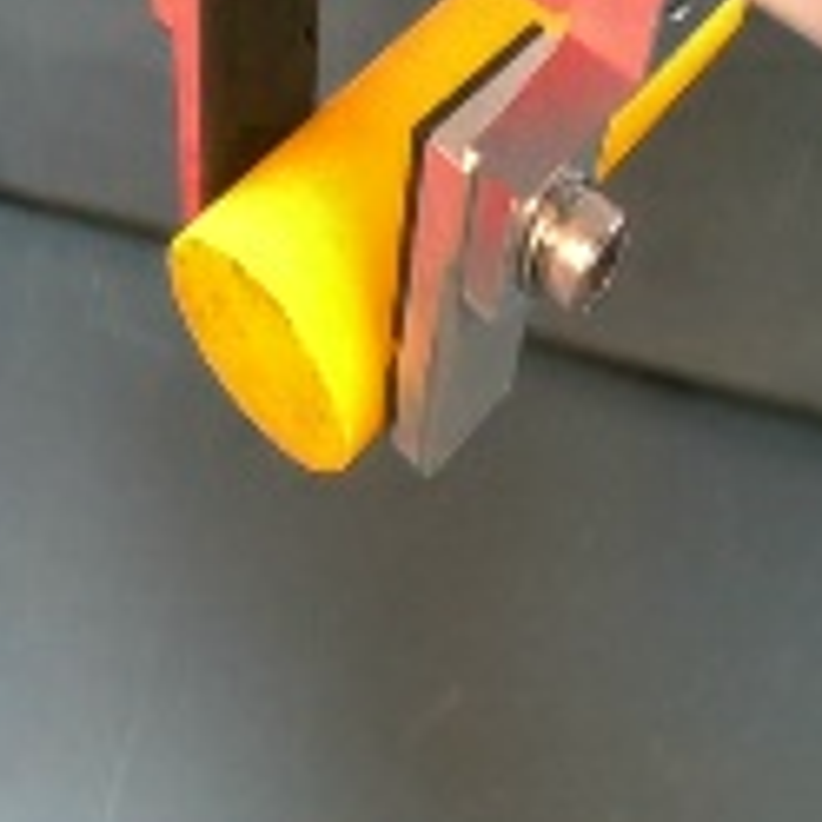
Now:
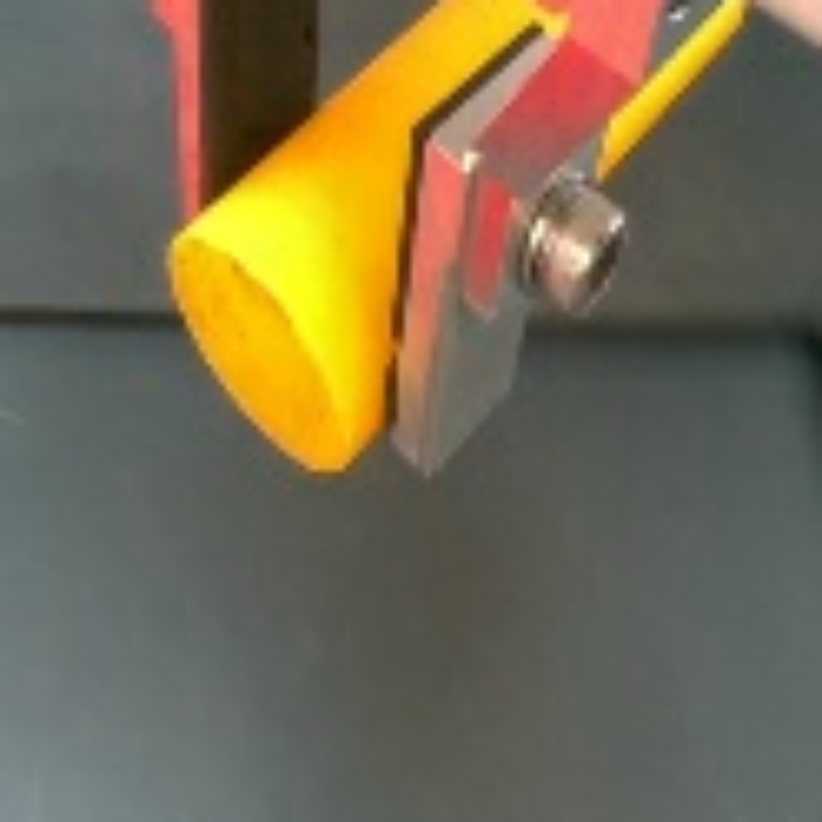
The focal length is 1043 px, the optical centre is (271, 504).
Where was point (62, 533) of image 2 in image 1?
[201, 490]
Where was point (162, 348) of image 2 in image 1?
hidden
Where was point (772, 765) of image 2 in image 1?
out of view
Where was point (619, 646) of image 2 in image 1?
out of view
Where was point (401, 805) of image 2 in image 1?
out of view
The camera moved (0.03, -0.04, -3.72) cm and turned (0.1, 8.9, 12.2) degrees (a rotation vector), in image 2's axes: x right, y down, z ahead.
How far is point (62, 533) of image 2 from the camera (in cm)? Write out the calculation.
Match in image 1: (201, 490)
Lens distortion: small
With the camera's turn undone = (201, 490) rotated by (-0.1, -8.9, -12.2) degrees = (35, 524)
Parallax in x = 35 - 62 = -27 px
Pixels from centre = 35 - 271 = -236 px
Depth = (focal length * move right - pixels from centre * move ahead) / parallax = (1043 * 0.03 - (-236) * (-3.72)) / (-27) = (31.29 - 877.92) / (-27) = -846.63 / (-27) = 31.4 cm
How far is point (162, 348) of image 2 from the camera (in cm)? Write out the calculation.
Match in image 1: hidden, so can't triangulate
Depth ~ 34.7 cm
